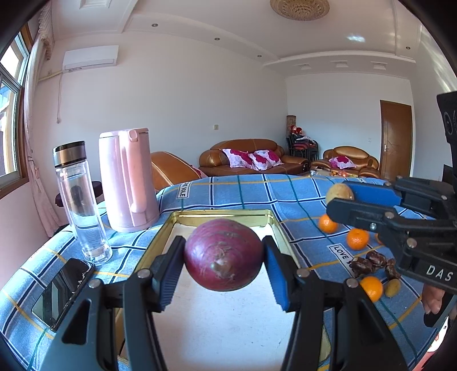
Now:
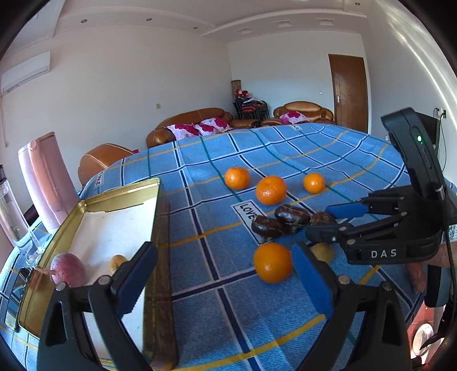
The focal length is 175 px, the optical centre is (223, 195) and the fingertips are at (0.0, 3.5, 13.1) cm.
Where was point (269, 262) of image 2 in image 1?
[374, 289]
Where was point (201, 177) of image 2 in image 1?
[293, 215]
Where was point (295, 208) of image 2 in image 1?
[380, 254]
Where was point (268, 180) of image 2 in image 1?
[358, 231]
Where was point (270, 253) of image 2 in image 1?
[373, 283]
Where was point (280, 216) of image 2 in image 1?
[370, 259]
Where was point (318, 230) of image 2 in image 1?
[392, 270]
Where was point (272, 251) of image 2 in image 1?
[374, 282]
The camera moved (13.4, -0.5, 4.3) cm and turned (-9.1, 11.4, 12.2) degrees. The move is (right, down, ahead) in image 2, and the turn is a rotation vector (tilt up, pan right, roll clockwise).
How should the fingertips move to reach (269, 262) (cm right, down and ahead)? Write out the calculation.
Match in image 1: (374, 289)
Lens distortion: too large to triangulate
Estimated depth ≈ 13.7 cm
Right of the camera ≈ 4.0 cm
Down from the camera ≈ 5.8 cm
Offset = (right, down, depth) - fingertips = (4.0, 5.8, 13.7) - (0.0, 3.5, 13.1) = (4.0, 2.3, 0.6) cm
Would closing now pinch that exact spot? no
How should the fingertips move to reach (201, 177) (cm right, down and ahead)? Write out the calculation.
Match in image 1: (293, 215)
Lens distortion: too large to triangulate
Estimated depth ≈ 37.7 cm
Right of the camera = (x - centre x) · depth / focal length = (201 - 223) · 37.7 / 175 = -4.7 cm
Down from the camera = (y - centre y) · depth / focal length = (177 - 195) · 37.7 / 175 = -3.9 cm
Offset = (right, down, depth) - fingertips = (-4.7, -3.9, 37.7) - (0.0, 3.5, 13.1) = (-4.7, -7.4, 24.6) cm
Would closing now pinch that exact spot? no
